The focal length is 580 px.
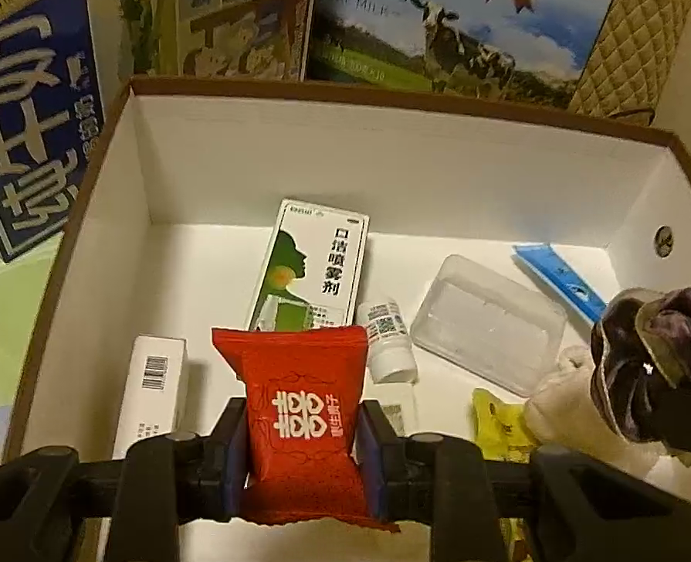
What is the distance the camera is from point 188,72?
353 mm

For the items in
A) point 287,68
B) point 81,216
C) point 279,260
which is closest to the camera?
point 81,216

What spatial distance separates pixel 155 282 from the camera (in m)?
0.34

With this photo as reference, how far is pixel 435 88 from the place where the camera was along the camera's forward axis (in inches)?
17.53

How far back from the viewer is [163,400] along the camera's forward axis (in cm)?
25.6

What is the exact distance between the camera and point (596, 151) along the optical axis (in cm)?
33.4

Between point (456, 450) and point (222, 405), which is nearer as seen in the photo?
point (456, 450)

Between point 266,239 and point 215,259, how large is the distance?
3.7 centimetres

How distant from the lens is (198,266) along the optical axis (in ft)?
1.17

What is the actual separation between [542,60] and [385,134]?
0.16 m

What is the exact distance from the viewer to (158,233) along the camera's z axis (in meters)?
0.36

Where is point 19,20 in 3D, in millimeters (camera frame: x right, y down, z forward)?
(-162, -131, 234)

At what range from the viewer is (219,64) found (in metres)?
0.37

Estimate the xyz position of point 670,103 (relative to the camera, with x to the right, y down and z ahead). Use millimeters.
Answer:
(516, -275, 773)

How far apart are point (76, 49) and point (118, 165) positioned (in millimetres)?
74

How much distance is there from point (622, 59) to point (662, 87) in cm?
15.6

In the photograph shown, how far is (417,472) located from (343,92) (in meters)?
0.24

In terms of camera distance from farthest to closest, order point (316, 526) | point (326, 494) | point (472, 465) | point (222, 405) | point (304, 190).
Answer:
point (304, 190) > point (222, 405) > point (316, 526) > point (326, 494) > point (472, 465)

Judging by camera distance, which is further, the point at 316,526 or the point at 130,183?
the point at 130,183

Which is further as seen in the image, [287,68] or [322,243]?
[287,68]

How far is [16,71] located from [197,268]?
0.16m

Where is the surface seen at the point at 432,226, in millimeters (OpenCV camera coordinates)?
(59, -37, 387)

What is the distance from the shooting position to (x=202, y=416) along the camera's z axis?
29.5cm
